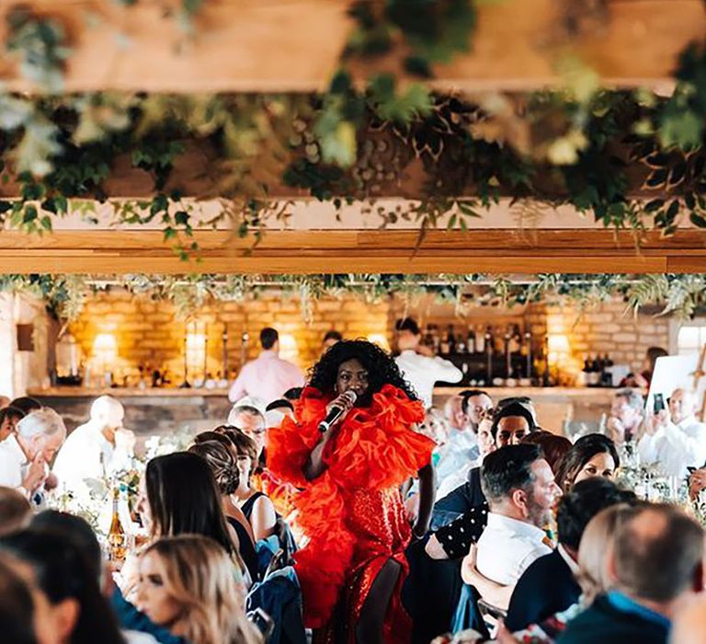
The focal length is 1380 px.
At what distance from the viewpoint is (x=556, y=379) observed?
587 inches

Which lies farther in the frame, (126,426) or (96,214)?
(126,426)

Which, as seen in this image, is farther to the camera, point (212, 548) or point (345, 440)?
point (345, 440)

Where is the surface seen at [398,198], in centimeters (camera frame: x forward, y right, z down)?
(459, 15, -41)

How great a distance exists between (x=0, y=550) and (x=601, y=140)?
95.5 inches

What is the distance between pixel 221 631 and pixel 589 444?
2.65 meters

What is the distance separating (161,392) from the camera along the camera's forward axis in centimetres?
1437

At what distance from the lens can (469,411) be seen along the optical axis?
906 cm

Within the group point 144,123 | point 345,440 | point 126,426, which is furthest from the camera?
point 126,426

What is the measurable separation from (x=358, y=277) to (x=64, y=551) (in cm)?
691

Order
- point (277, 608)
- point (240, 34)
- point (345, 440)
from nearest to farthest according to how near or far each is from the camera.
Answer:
point (240, 34), point (277, 608), point (345, 440)

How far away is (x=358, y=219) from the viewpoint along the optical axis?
19.7 feet

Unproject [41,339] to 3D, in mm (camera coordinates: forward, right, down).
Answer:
(14719, -3318, 191)

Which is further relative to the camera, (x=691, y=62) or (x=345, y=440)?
(x=345, y=440)

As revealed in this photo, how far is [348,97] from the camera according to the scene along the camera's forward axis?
9.56ft

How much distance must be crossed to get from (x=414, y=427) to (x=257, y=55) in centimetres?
385

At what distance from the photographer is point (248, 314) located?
1526cm

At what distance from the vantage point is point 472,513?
5492mm

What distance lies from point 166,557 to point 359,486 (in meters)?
2.75

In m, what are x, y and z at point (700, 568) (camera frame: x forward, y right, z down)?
(3.07, 0.77, 0.55)

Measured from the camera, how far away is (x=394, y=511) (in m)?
6.02

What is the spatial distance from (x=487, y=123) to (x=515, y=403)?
4000 millimetres

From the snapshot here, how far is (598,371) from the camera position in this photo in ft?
48.7
